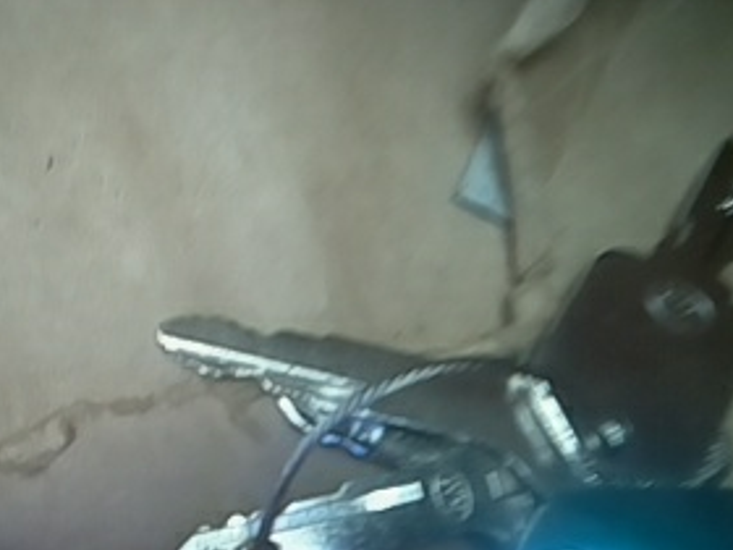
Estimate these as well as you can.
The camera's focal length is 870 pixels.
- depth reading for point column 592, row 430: 0.118 metres
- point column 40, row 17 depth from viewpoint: 0.107 metres
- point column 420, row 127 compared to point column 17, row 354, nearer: point column 17, row 354
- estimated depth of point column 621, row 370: 0.121 metres
